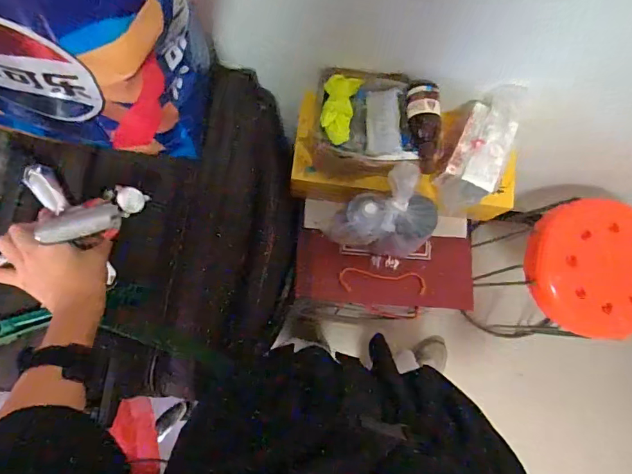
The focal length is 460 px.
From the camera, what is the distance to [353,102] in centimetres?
66.1

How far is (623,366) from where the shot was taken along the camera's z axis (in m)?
1.293

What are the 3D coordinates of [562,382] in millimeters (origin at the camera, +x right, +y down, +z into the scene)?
(756, 447, 1384)

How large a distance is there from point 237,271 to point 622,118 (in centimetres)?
96.4

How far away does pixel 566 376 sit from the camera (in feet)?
4.508

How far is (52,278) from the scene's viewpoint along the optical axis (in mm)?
483

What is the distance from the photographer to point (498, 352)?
141.0cm

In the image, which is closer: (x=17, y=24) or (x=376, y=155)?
(x=17, y=24)

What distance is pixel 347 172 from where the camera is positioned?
71.0 centimetres

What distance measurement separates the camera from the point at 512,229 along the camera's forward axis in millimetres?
1250

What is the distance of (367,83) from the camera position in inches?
26.03

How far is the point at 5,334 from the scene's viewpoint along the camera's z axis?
52.3cm

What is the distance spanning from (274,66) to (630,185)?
88.8cm

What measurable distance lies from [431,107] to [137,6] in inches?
16.47

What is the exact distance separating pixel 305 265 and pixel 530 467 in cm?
121.6

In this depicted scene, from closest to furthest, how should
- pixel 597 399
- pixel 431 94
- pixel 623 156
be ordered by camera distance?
pixel 431 94
pixel 623 156
pixel 597 399

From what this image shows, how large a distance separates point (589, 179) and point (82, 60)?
1180mm

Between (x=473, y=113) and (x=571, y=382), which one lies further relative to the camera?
(x=571, y=382)

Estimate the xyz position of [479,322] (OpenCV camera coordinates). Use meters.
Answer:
(0.506, 0.263, 1.400)

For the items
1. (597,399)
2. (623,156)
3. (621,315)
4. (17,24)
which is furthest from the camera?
(597,399)

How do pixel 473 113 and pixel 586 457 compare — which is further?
pixel 586 457

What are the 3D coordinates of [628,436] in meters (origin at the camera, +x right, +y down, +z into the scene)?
(0.935, 0.595, 1.346)

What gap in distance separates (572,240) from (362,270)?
45.6 centimetres
